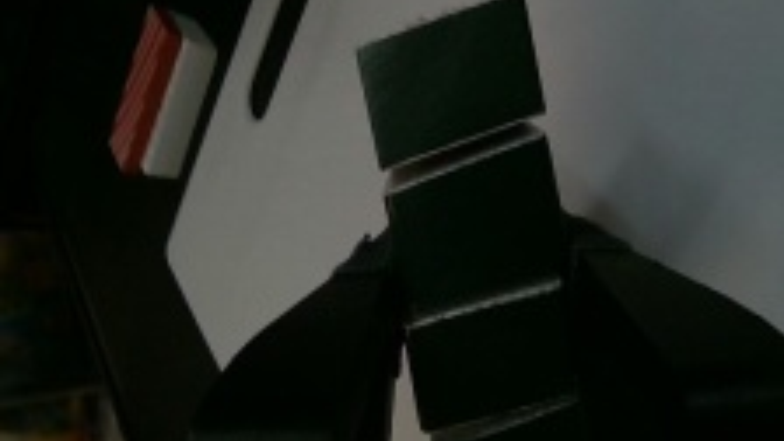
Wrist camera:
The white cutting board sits 18 cm from the camera.
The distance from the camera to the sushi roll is 11 cm.
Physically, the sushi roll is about 3 cm in length.
